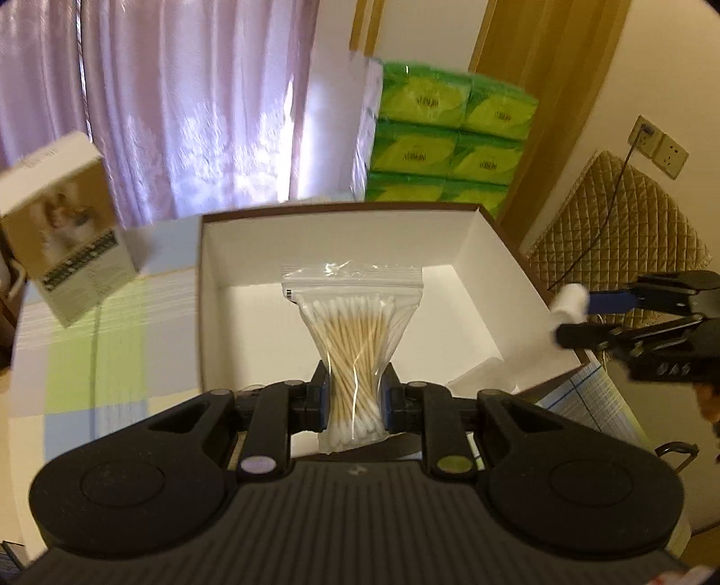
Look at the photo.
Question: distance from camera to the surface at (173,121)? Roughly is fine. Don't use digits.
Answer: ninety-nine centimetres

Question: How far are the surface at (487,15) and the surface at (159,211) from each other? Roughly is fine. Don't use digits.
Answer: one hundred thirty-four centimetres

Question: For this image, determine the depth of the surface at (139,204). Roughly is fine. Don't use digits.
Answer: one hundred twelve centimetres

